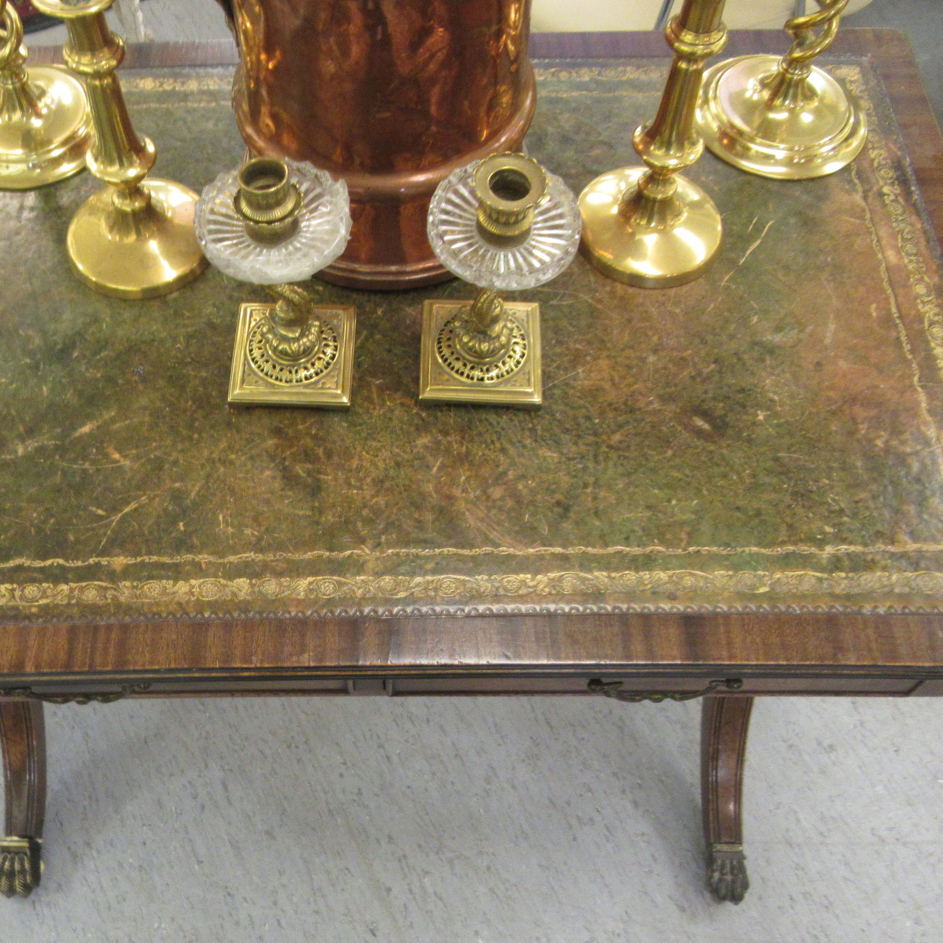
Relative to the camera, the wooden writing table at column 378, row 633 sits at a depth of 73 centimetres.
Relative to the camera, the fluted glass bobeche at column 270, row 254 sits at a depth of 73 centimetres.
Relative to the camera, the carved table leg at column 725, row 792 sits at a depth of 103 centimetres.
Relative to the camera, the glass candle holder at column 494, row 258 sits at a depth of 72 centimetres.
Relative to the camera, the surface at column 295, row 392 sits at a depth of 81 centimetres.
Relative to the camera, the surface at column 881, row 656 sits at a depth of 71 centimetres.
